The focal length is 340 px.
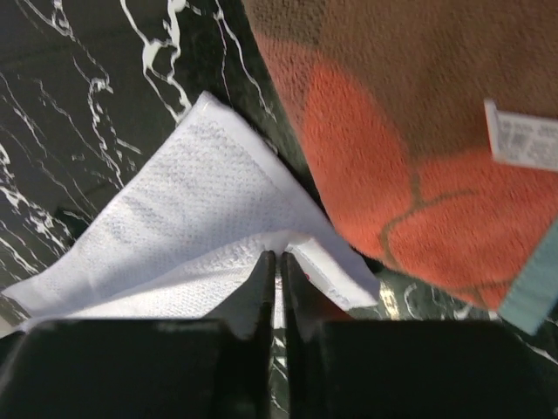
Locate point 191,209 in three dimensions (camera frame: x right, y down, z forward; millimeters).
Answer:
(-56, -3, 208)

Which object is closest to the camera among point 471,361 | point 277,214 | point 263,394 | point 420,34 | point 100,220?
point 471,361

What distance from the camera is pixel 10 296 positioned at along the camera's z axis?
45.3 centimetres

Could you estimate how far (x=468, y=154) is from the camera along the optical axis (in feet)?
0.389

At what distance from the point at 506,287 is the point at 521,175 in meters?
0.049

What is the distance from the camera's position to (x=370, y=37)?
0.104m

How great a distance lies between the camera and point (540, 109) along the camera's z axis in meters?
0.100

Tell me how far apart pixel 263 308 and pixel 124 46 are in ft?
0.488

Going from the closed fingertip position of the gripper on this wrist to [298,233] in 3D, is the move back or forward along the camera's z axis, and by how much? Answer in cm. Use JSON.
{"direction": "forward", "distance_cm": 3.1}

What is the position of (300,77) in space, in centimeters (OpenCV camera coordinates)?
(0.6, -4.7, 11.7)

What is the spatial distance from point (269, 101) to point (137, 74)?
72mm

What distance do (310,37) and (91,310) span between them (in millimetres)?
360

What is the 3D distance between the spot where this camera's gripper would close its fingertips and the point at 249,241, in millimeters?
53

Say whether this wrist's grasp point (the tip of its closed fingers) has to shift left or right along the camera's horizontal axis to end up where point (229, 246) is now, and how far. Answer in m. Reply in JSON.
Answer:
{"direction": "left", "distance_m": 0.031}

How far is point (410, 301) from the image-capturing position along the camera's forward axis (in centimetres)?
19.2

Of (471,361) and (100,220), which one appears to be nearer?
(471,361)

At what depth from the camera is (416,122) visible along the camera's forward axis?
11.5cm

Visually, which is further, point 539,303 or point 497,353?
point 539,303

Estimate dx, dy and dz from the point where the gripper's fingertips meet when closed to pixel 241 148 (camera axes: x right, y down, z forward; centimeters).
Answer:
(-1.8, -5.1, 2.1)

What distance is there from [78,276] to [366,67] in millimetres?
328

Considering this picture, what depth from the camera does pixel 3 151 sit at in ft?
0.843

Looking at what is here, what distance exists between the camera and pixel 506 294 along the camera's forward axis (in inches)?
5.53

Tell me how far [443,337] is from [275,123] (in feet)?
0.450

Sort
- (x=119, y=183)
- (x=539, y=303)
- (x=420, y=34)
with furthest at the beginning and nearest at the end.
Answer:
(x=119, y=183) > (x=539, y=303) > (x=420, y=34)

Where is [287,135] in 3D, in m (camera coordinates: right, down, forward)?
(0.002, -0.036, 0.160)

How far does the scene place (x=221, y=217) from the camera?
0.203 meters
